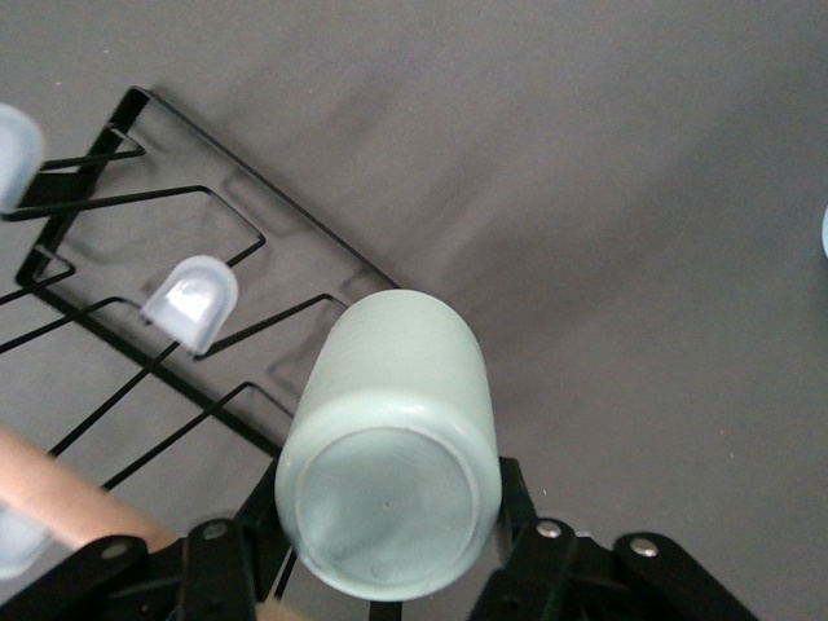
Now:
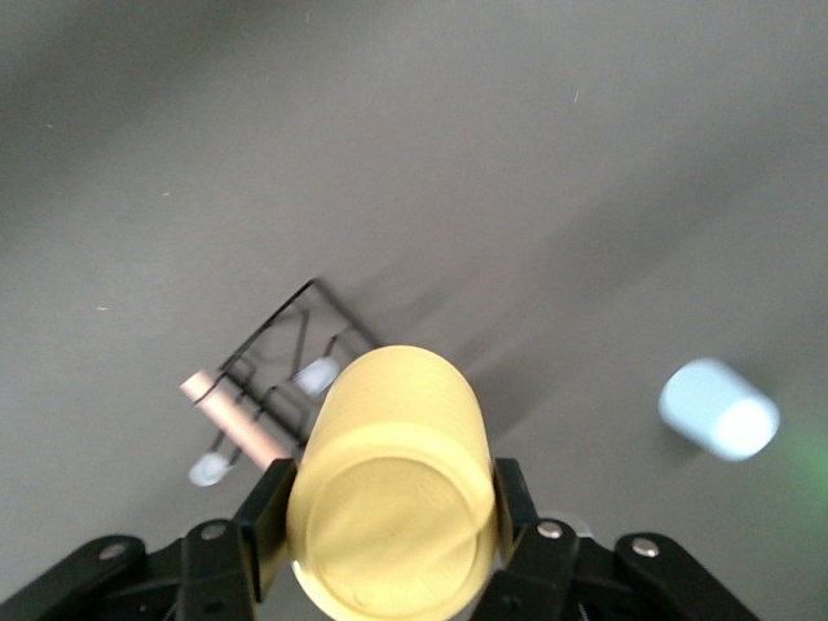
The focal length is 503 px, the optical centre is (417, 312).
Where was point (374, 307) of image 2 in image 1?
[267, 130]
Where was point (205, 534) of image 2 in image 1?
on the gripper
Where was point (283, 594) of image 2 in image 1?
out of view
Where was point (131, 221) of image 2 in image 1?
out of view
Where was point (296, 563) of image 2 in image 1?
moved
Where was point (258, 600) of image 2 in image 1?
on the gripper
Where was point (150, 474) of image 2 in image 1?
out of view
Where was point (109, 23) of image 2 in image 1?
out of view
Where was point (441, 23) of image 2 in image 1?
out of view
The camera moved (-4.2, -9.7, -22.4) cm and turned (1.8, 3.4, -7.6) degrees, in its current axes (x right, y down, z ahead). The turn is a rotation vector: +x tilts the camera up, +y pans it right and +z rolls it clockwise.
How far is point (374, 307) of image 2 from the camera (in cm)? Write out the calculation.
In image 1: (267, 130)
Lens distortion: small
With the camera's turn undone = (267, 130) rotated by (-1.8, -3.4, 7.6) degrees = (261, 124)
Parallax in y = 124 - 307 = -183 px
Pixels from centre = 124 - 312 = -188 px
Depth = (focal length * move down - pixels from centre * move ahead) / parallax = (503 * (-9.7) - (-188) * (-22.4)) / (-183) = (-4879.1 - 4211.2) / (-183) = -9090.3 / (-183) = 49.7 cm
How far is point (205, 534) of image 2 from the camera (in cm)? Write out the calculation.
In image 1: it moves with the camera, so can't triangulate
Estimated depth ~ 11.2 cm
